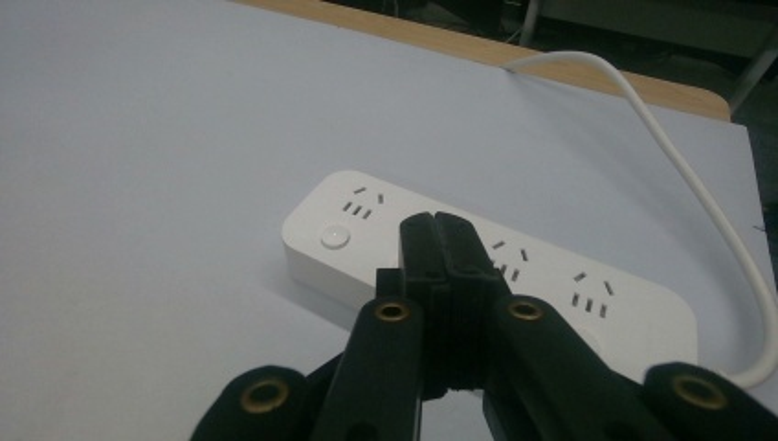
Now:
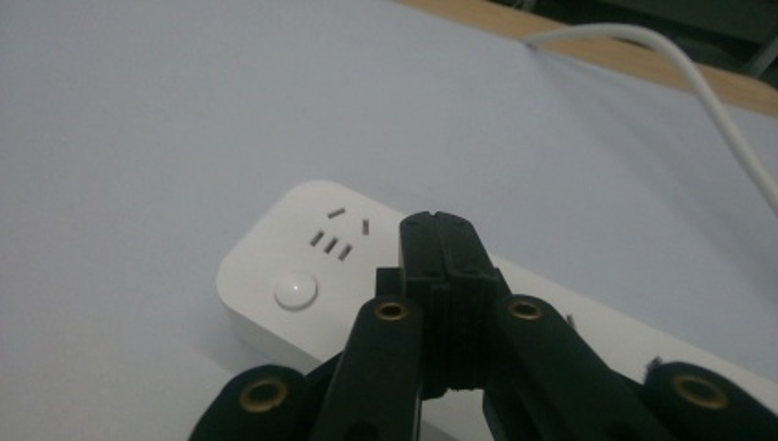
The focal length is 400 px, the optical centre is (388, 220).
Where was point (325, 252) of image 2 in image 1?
[353, 214]
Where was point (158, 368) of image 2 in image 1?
[239, 299]
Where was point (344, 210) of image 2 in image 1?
[364, 188]
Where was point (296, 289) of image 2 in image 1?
[335, 235]
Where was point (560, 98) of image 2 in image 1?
[533, 110]
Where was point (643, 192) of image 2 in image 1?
[597, 176]
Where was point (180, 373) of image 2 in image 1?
[255, 302]
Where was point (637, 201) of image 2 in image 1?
[592, 183]
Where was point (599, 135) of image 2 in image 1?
[563, 136]
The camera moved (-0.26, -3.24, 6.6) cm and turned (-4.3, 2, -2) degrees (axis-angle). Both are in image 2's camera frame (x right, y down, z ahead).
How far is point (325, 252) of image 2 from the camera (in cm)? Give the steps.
In image 1: (353, 214)
Lens distortion: small
With the camera's turn undone = (353, 214) rotated by (4.3, -2, 2) degrees = (339, 182)
Parallax in y = 182 - 252 = -70 px
Pixels from centre = 182 - 220 = -38 px
Depth = (focal length * move down - pixels from centre * move ahead) / parallax = (400 * (-3.24) - (-38) * 6.6) / (-70) = (-1296 - (-250.8)) / (-70) = -1045.2 / (-70) = 14.9 cm
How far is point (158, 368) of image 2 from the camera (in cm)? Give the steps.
In image 1: (239, 299)
Lens distortion: small
With the camera's turn undone = (239, 299) rotated by (4.3, -2, 2) degrees = (223, 264)
Parallax in y = 264 - 368 = -104 px
Pixels from centre = 264 - 220 = 44 px
Depth = (focal length * move down - pixels from centre * move ahead) / parallax = (400 * (-3.24) - 44 * 6.6) / (-104) = (-1296 - 290.4) / (-104) = -1586.4 / (-104) = 15.3 cm
